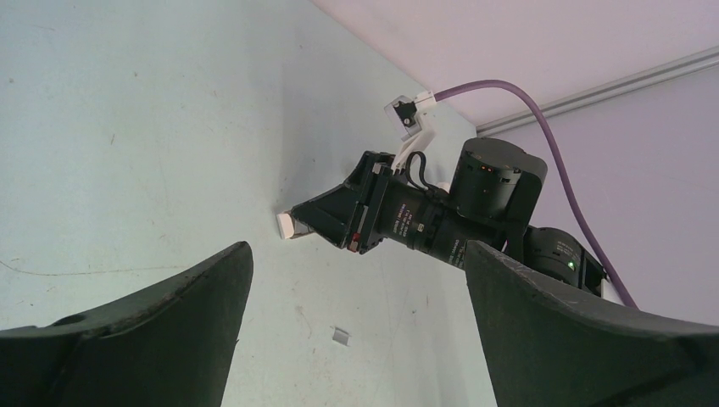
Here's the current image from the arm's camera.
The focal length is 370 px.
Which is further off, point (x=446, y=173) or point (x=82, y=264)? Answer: point (x=446, y=173)
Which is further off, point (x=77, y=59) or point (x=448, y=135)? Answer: point (x=448, y=135)
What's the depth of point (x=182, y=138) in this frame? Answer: 0.347 m
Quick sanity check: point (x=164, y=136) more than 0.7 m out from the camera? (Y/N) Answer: N
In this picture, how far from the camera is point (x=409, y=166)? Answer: 0.360 m
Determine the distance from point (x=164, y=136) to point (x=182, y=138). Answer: 0.017 m
